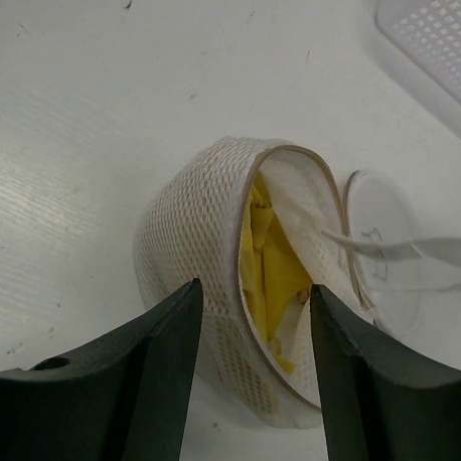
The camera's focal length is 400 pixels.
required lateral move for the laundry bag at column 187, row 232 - left
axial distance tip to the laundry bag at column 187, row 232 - 1.7 in
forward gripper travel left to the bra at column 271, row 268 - 3.3 in
